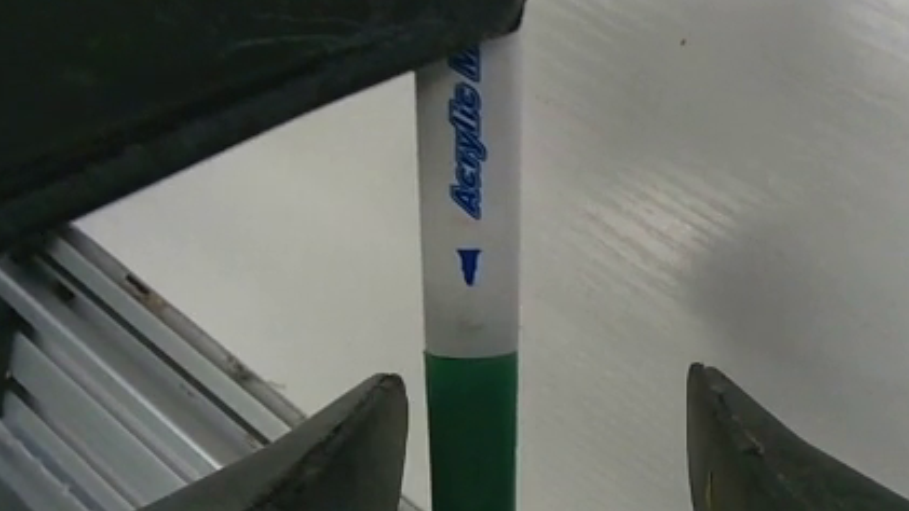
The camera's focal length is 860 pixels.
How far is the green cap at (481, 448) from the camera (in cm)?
12.3
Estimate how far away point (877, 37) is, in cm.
17.2
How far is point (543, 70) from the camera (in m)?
0.209
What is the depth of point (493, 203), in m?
0.108
